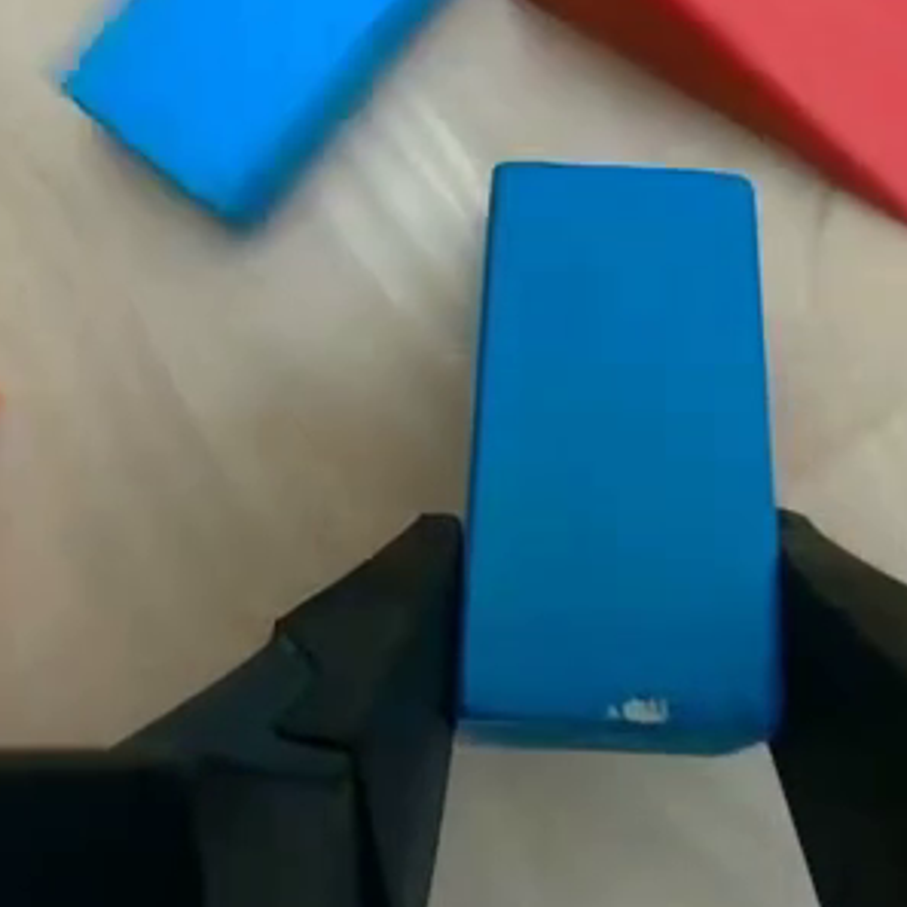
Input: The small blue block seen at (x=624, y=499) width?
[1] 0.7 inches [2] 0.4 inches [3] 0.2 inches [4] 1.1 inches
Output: [4]
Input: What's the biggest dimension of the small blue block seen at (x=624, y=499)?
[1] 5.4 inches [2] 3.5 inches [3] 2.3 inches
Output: [3]
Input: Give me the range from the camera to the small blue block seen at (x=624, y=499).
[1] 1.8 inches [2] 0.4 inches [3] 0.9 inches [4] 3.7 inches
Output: [4]
